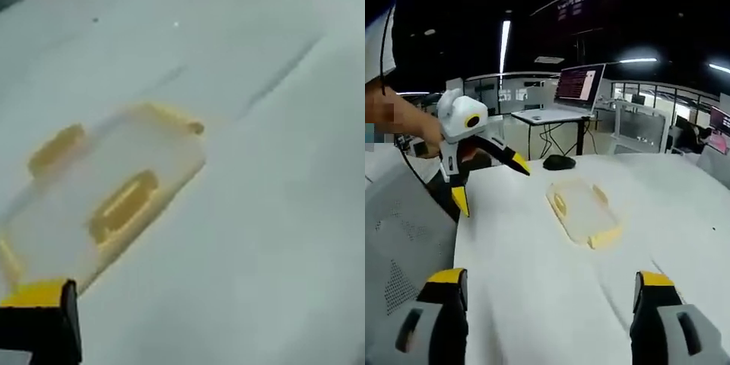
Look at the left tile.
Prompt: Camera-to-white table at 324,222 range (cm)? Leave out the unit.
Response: 19.6

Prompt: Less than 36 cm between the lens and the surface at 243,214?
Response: yes

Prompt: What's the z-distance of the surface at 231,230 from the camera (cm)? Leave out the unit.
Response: 21.0

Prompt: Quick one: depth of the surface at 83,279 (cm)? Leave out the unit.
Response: 20.8

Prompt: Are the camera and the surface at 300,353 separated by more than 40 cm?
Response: no

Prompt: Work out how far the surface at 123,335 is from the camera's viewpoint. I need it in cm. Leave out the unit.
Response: 17.9

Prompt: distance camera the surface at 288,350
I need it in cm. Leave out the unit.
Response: 15.3

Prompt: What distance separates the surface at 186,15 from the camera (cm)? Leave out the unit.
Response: 44.9

